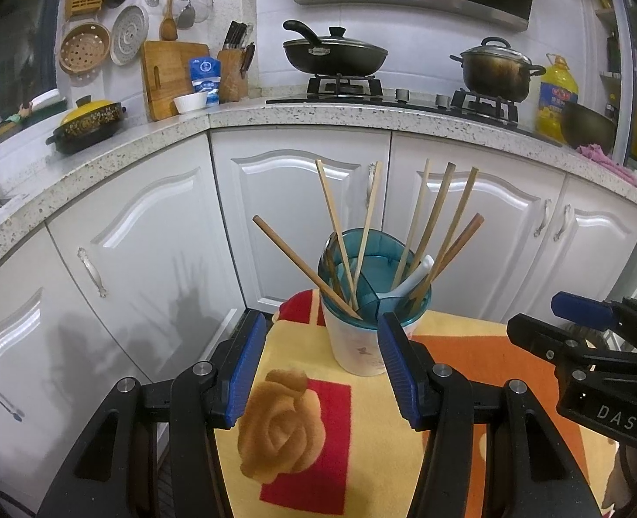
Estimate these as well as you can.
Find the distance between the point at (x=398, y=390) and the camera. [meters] Its depth is about 0.084 meters.
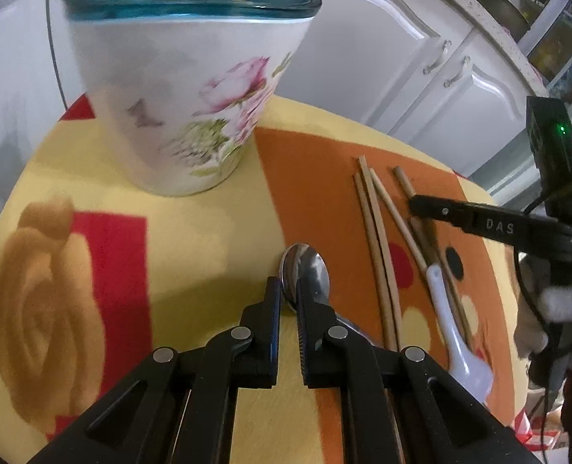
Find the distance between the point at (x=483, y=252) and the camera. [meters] Its depth is about 0.229 meters.
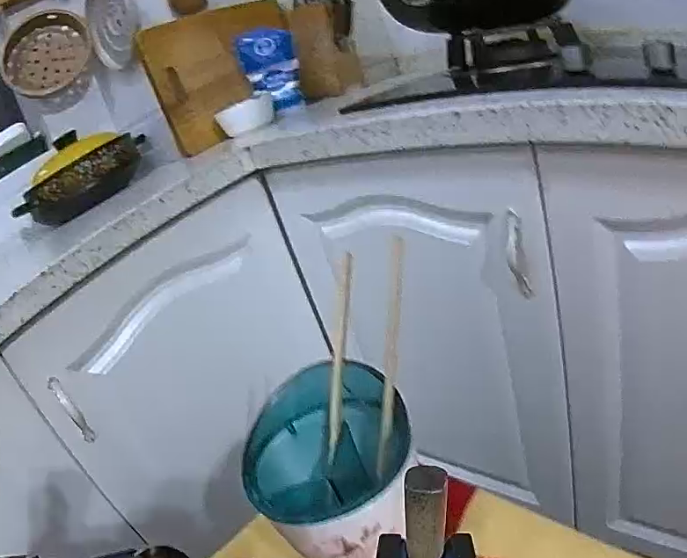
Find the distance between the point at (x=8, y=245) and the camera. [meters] Its depth is about 1.038 meters.
